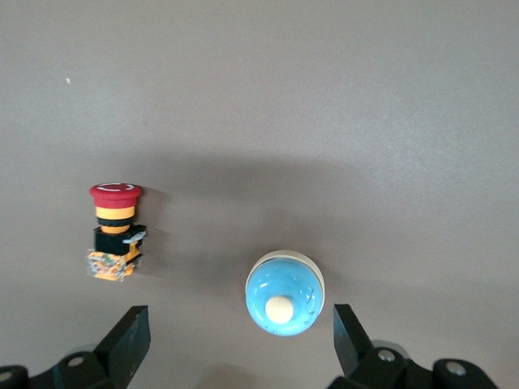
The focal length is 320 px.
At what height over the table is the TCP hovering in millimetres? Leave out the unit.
99
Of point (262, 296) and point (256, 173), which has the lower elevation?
point (256, 173)
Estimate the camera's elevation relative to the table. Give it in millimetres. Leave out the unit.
249
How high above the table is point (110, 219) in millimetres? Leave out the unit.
29
